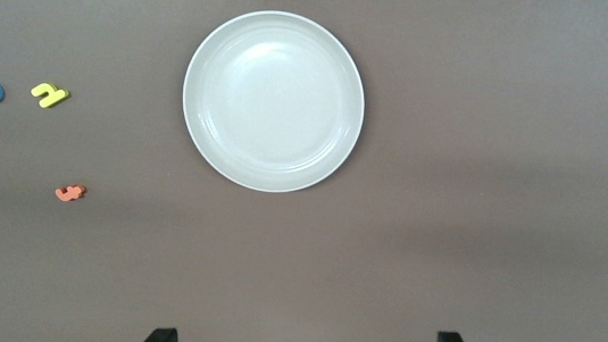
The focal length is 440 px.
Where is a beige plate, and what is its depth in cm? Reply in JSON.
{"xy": [274, 100], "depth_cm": 50.0}
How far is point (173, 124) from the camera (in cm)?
51.2
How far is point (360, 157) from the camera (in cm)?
52.4
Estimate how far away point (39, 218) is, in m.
0.545
